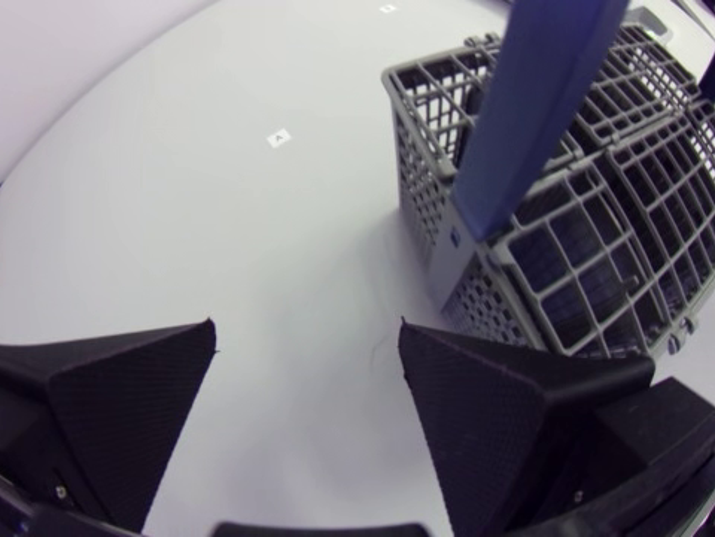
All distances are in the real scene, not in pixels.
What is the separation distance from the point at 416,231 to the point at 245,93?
0.232 meters

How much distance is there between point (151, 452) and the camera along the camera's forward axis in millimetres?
61

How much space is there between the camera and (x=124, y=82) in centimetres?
34.9

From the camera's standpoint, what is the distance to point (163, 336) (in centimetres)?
7.1

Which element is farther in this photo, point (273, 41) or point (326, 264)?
point (273, 41)

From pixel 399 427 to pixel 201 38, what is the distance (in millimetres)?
505

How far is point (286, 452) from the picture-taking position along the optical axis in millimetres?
193

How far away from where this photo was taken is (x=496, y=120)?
0.226 feet

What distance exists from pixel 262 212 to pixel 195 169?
9.0 cm

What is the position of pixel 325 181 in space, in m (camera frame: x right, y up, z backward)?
(-0.024, 0.066, -0.250)

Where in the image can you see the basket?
(602,224)

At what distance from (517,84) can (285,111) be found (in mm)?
266

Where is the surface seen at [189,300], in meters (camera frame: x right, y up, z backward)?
(-0.126, -0.026, -0.232)

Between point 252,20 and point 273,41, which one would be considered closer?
point 273,41

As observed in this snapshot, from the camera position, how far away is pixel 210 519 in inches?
7.01

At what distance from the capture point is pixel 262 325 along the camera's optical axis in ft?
0.724

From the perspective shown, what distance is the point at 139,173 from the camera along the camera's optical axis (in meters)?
0.281

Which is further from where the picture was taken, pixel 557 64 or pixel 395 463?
pixel 395 463
